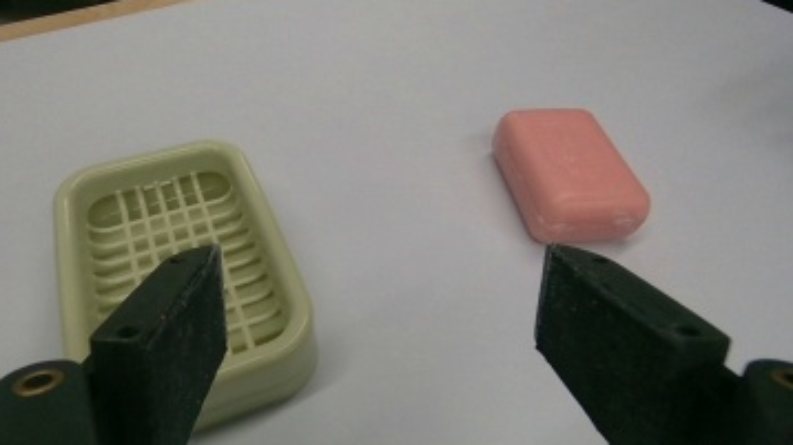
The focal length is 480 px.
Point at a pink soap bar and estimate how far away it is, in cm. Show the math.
Position in the image: (579, 191)
Endpoints: (513, 199), (616, 152)
Size in pixels = sqrt((616 - 513)**2 + (199 - 152)**2) = 113 px
True size ~ 5.5 cm
Distance from the camera = focal length * true size / size in pixels = 480 * 5.5 / 113 = 23.4 cm
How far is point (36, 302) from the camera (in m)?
0.21
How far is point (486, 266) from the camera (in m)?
0.23
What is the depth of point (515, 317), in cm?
20.8
